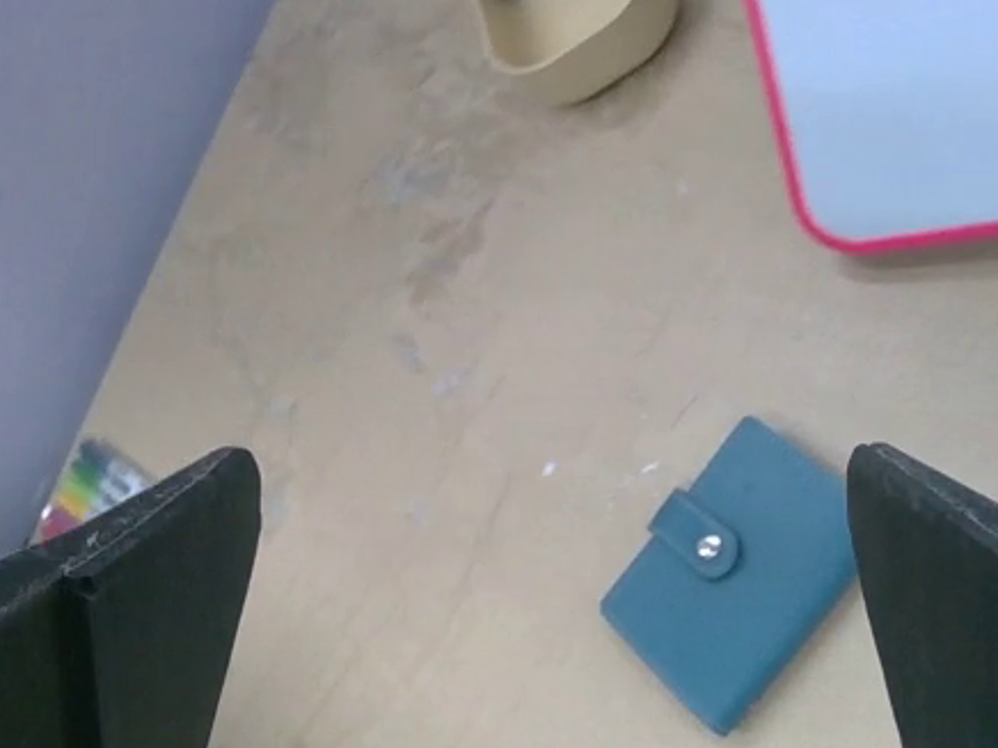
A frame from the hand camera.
- the blue card holder width (real): 10.6 cm
